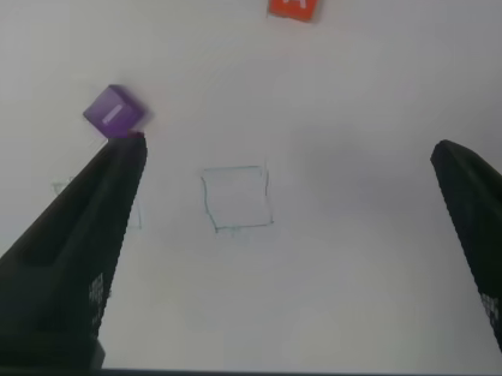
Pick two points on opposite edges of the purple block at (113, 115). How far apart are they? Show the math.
Physical size ~ 3.2 cm
Edges: (99, 130), (131, 98)
Size in pixels = sqrt((131 - 99)**2 + (130 - 98)**2) = 45 px
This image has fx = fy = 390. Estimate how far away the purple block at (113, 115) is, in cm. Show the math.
Depth = focal length * physical size / size in pixels = 390 * 3.2 / 45 = 27.7 cm
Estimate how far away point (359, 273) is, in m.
0.32
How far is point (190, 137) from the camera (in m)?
0.29
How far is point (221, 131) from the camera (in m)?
0.29
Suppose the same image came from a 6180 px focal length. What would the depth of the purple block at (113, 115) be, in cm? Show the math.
Depth = focal length * physical size / size in pixels = 6180 * 3.2 / 45 = 439.5 cm
